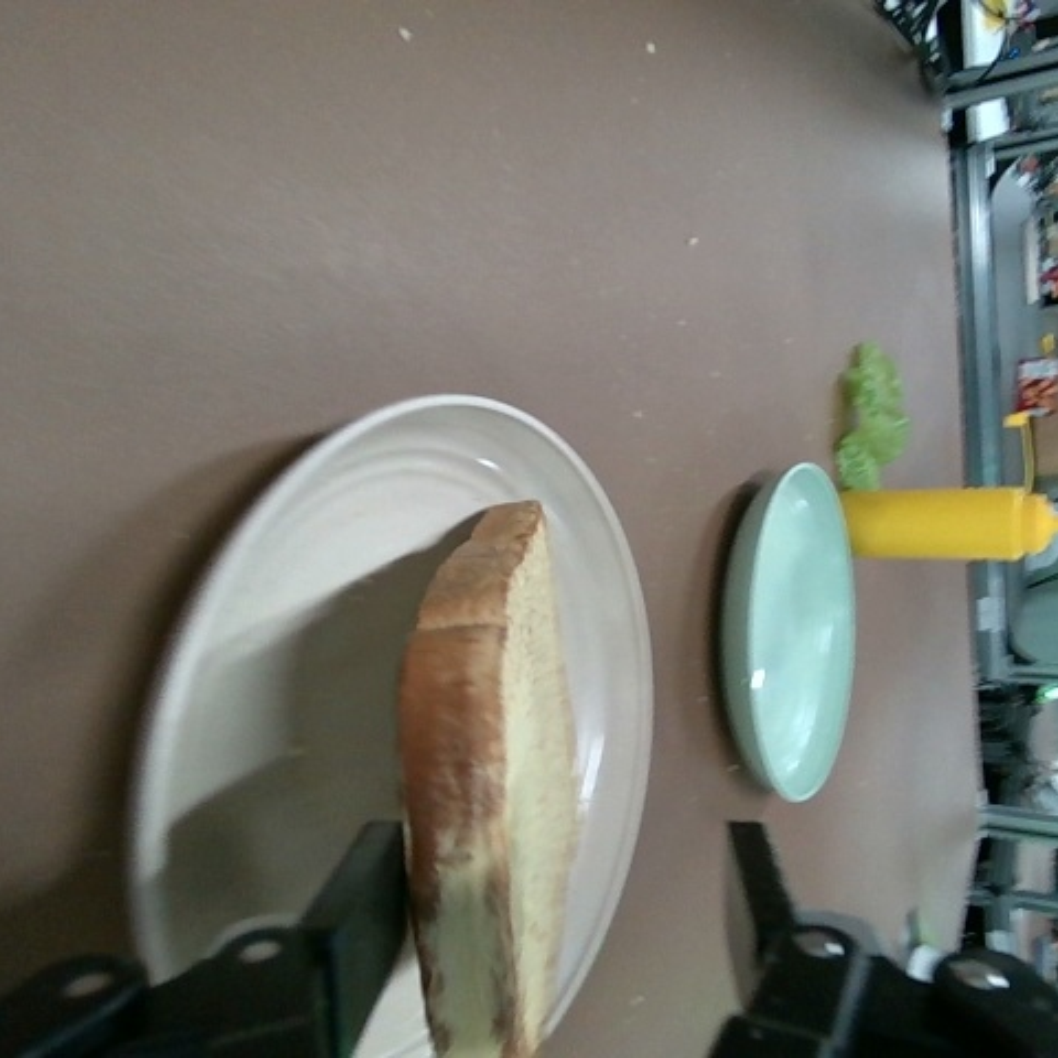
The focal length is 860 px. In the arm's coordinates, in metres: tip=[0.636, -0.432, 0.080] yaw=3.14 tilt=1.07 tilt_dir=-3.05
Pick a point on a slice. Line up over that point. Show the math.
Slice: pixel (483, 695)
Spot straight below the gripper: (521, 852)
Offset right in the picture ≈ -0.022 m
Offset up in the picture ≈ 0.036 m
Picture right, in the arm's axes = (cos(yaw), sin(yaw)) = (cos(3.14), sin(3.14)) = (-1.000, 0.002)
Picture up, in the arm's axes = (-sin(yaw), cos(yaw)) = (-0.002, -1.000)
Move = offset right * picture right + offset up * picture up = -0.022 * (-1.000, 0.002) + 0.036 * (-0.002, -1.000) = (0.022, -0.036) m
Goal = tip + move = (0.636, -0.432) + (0.022, -0.036) = (0.658, -0.468) m
Distance to move = sqrt(0.022^2 + (-0.036)^2) = 0.042 m
Already lined up (within 0.02 m)? 0.042 >= 0.02, so no
